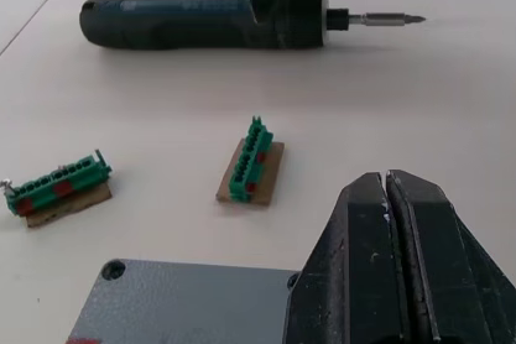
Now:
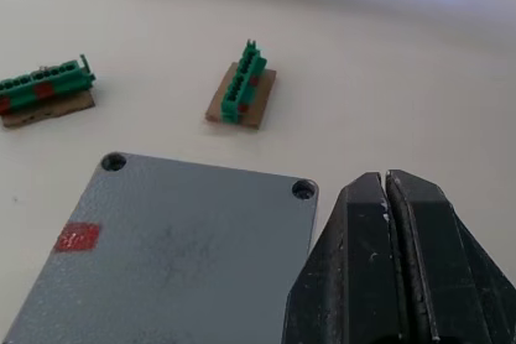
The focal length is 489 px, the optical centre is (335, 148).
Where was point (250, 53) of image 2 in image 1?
[256, 130]
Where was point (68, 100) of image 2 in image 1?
[87, 194]
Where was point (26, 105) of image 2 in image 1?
[47, 204]
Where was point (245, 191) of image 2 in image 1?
[241, 290]
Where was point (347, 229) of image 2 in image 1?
on the gripper
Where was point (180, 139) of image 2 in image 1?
[192, 223]
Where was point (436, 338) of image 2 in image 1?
on the gripper
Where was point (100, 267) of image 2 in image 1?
out of view
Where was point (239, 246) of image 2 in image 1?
out of view
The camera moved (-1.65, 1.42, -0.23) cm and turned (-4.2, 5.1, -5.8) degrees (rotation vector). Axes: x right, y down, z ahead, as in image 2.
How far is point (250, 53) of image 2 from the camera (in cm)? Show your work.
Match in image 1: (256, 130)
Lens distortion: small
With the camera's turn undone = (256, 130) rotated by (4.2, -5.1, 5.8) degrees = (214, 83)
Disparity in x = 214 − 250 = -36 px
Pixels from centre = 214 − 335 = -121 px
Depth = (focal length × move right − pixels from centre × move ahead) / disparity = (489 × (-1.65) − (-121) × (-0.23)) / (-36) = (-806.85 − 27.83) / (-36) = -834.68 / (-36) = 23.2 cm
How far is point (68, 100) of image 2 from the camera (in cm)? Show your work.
Match in image 1: (87, 194)
Lens distortion: small
With the camera's turn undone = (87, 194) rotated by (4.2, -5.1, 5.8) degrees = (28, 131)
Disparity in x = 28 − 68 = -40 px
Pixels from centre = 28 − 335 = -307 px
Depth = (focal length × move right − pixels from centre × move ahead) / disparity = (489 × (-1.65) − (-307) × (-0.23)) / (-40) = (-806.85 − 70.61) / (-40) = -877.46 / (-40) = 21.9 cm
